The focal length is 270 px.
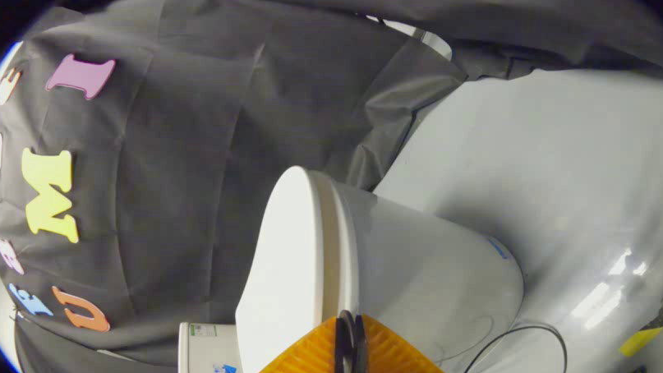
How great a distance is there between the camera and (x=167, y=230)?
0.84 meters

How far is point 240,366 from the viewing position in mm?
407

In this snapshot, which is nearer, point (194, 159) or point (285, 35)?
point (285, 35)

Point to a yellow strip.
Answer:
(640, 342)

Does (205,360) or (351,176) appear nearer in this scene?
(205,360)

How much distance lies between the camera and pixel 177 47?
0.63 metres

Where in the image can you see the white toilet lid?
(278, 268)

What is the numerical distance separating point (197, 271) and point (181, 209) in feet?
1.04

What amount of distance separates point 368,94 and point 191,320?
4.491 ft

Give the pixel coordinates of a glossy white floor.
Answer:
[558, 177]

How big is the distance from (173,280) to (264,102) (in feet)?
2.91

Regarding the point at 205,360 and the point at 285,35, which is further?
the point at 285,35

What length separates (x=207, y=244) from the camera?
937mm

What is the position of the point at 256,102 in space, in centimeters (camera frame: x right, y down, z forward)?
(-25.5, -33.2, 83.4)

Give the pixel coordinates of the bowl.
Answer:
(435, 276)

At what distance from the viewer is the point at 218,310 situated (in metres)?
1.04

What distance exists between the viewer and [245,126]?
0.87 meters

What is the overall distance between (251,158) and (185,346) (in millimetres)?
716

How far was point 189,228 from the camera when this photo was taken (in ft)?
2.90

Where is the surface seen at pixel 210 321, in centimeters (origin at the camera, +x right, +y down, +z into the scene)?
(-61.8, 73.6, 104.1)

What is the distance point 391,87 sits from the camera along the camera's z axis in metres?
0.86
